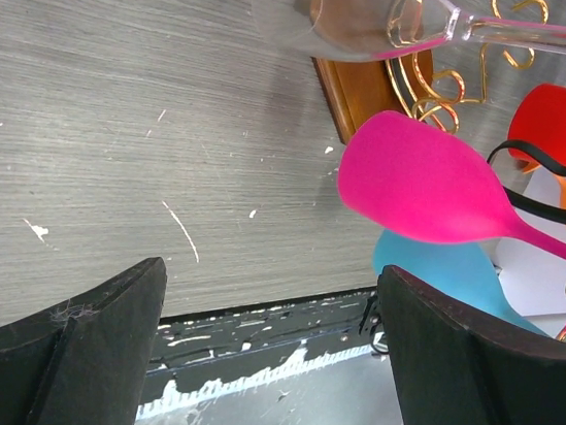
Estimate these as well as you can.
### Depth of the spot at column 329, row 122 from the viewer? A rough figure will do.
42 centimeters

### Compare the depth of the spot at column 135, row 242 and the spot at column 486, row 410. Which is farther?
The spot at column 135, row 242

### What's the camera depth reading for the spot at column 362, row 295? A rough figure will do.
59 centimeters

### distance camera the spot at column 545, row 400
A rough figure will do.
6 centimeters

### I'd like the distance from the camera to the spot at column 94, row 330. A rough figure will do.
9 centimeters

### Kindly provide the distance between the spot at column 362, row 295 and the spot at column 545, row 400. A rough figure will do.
55 centimeters

